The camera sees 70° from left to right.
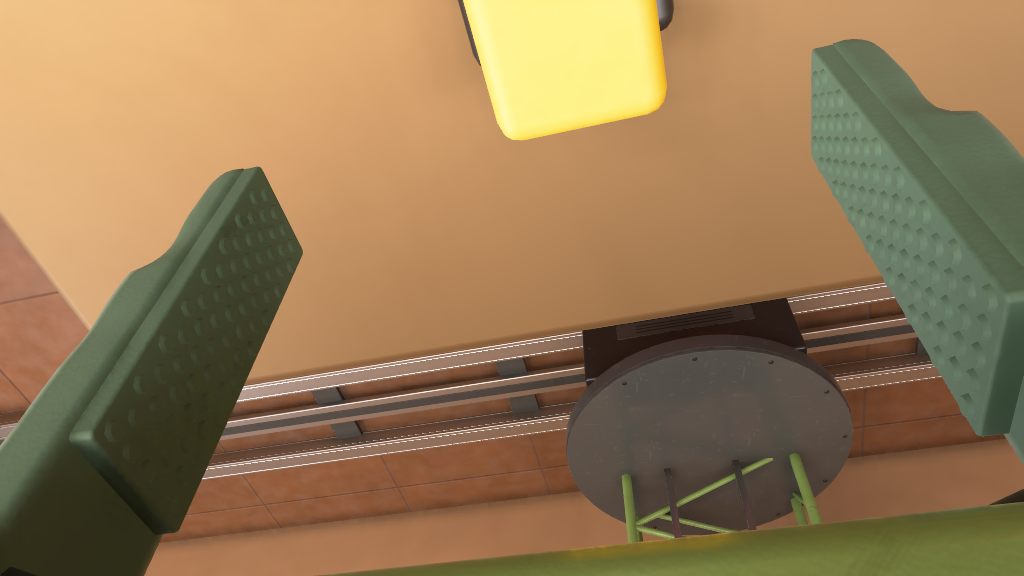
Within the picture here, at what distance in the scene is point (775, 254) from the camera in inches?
14.21

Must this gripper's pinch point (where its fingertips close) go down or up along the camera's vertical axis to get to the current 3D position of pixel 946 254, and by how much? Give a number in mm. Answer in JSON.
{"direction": "down", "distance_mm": 21}

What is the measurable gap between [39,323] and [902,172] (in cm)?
175.3

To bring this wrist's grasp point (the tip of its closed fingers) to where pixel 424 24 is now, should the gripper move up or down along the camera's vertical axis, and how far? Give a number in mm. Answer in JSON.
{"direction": "up", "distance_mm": 82}

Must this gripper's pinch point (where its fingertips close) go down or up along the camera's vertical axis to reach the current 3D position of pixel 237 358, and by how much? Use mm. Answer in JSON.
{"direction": "down", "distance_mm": 37}

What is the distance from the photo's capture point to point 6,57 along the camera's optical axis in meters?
0.314

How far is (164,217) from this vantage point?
361 millimetres

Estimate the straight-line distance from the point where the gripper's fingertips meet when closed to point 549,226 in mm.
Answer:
212

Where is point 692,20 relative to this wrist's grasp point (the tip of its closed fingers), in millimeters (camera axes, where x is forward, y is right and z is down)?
(150, 68, -82)

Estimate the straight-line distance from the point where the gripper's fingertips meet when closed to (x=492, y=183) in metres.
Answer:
0.200

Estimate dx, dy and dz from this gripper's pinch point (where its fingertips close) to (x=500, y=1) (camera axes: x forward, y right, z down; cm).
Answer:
(8.5, -0.7, -6.4)

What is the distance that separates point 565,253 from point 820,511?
4.823 feet

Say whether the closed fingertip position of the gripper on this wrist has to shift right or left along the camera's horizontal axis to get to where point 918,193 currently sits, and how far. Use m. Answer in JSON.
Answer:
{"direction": "right", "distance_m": 0.047}

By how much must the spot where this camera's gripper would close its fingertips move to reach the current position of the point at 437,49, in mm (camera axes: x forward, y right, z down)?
(161, -34, -74)

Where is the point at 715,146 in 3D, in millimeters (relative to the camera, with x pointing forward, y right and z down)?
(327, 90, -63)

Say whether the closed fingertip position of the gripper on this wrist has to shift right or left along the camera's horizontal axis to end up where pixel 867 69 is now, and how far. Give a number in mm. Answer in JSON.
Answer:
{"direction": "right", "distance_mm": 52}

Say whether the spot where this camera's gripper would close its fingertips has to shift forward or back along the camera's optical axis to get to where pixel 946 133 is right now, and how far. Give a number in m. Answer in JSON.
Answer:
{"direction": "back", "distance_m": 0.047}

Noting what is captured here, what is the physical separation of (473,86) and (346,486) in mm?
1647

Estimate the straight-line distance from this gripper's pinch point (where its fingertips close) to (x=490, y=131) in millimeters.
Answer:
188

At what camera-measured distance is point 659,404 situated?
1224 mm
